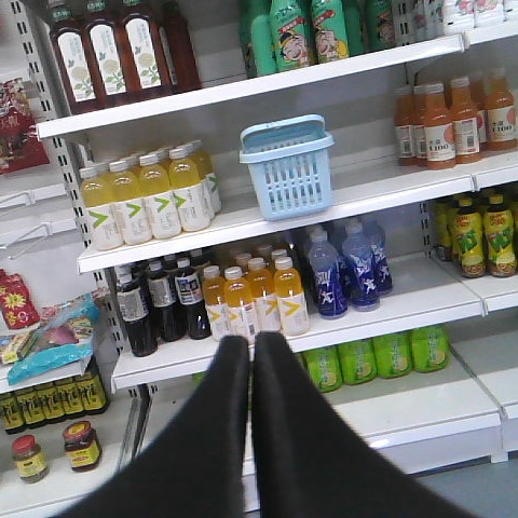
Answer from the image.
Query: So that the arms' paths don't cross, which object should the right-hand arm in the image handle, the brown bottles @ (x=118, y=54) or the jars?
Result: the brown bottles
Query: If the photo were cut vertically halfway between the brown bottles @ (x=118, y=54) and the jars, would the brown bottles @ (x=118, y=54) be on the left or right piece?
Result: right
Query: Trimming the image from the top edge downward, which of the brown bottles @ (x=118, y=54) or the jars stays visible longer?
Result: the jars
